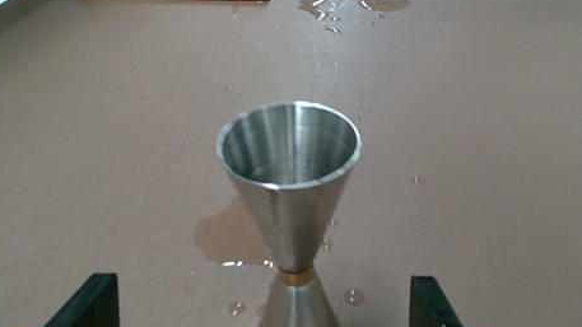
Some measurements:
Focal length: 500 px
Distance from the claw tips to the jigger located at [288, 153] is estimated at 47 millimeters.
